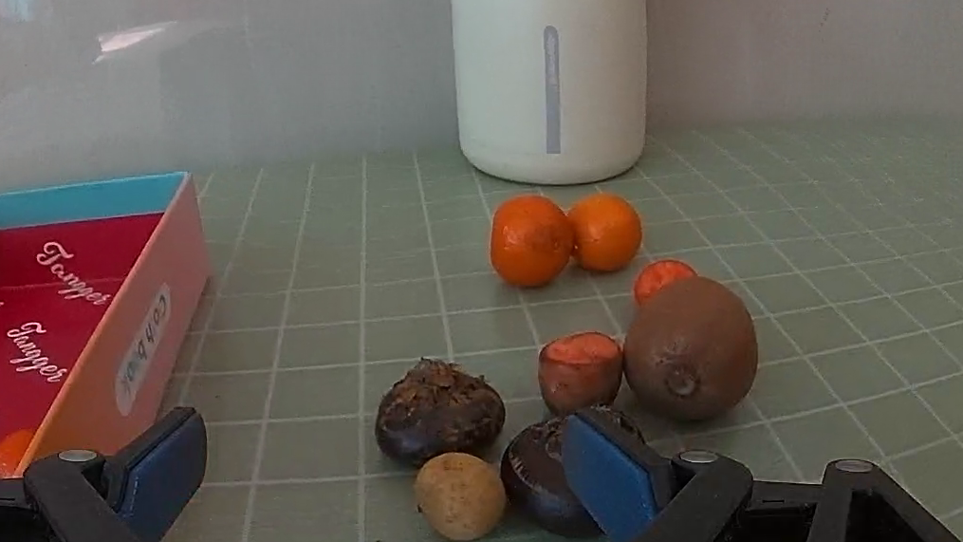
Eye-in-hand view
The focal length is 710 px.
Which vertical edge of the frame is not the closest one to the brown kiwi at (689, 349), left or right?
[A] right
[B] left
[B]
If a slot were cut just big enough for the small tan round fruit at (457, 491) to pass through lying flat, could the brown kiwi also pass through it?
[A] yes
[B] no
[B]
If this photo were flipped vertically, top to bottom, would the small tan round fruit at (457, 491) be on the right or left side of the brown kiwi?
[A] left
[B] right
[A]
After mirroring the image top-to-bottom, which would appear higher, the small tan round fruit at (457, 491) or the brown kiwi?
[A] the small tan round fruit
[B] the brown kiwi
[A]
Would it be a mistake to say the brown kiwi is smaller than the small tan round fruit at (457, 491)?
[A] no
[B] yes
[B]
